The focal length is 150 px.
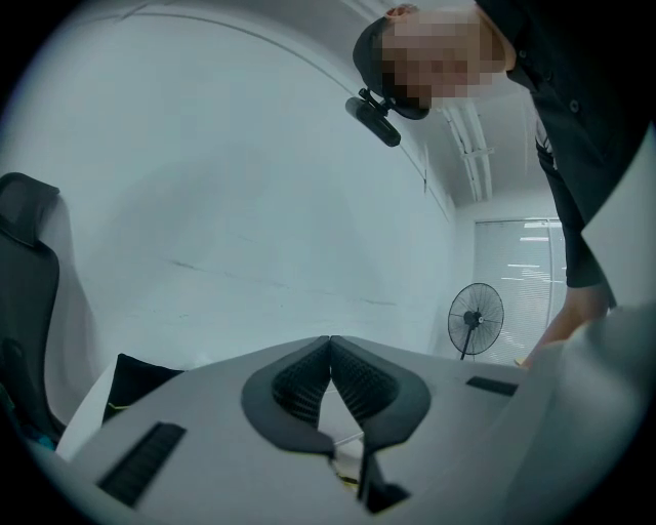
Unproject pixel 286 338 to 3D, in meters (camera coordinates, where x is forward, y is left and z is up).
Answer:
(0.476, 0.139, -0.259)

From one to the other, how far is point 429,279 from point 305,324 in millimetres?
1200

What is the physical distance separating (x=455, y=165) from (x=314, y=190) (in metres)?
2.42

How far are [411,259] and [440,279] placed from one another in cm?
77.7

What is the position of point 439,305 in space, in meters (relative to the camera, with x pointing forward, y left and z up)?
(1.451, -1.214, -0.478)

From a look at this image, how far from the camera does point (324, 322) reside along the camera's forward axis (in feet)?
1.86

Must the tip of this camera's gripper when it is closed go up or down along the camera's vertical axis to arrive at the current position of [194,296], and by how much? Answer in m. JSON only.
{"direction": "down", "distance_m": 0.039}

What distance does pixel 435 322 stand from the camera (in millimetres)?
1413

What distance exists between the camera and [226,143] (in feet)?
1.14

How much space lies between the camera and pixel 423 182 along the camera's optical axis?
1147 millimetres

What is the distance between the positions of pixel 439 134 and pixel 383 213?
166.6 cm

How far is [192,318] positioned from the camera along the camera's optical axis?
12.59 inches

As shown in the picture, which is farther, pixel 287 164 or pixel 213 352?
pixel 287 164

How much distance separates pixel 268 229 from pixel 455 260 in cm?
242.5

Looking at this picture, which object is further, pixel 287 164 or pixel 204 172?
pixel 287 164

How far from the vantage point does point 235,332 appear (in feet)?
1.27

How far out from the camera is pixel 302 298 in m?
0.51

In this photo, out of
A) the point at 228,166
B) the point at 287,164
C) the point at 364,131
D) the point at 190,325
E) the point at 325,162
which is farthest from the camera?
the point at 364,131

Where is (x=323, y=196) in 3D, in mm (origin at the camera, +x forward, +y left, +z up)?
(555, 18, 245)

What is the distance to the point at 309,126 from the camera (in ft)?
1.65

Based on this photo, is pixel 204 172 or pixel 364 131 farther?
pixel 364 131

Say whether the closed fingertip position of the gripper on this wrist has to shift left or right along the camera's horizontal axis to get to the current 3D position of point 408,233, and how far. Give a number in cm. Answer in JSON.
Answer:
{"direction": "right", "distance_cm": 52.1}

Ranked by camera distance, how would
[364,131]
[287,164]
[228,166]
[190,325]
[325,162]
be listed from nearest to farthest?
[190,325]
[228,166]
[287,164]
[325,162]
[364,131]

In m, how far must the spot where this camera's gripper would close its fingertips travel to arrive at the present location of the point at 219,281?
0.40

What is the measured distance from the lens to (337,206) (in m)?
0.59

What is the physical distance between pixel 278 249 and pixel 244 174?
251 millimetres

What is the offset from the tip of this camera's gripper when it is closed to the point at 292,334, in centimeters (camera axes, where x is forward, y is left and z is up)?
(38.0, 12.9, -19.6)
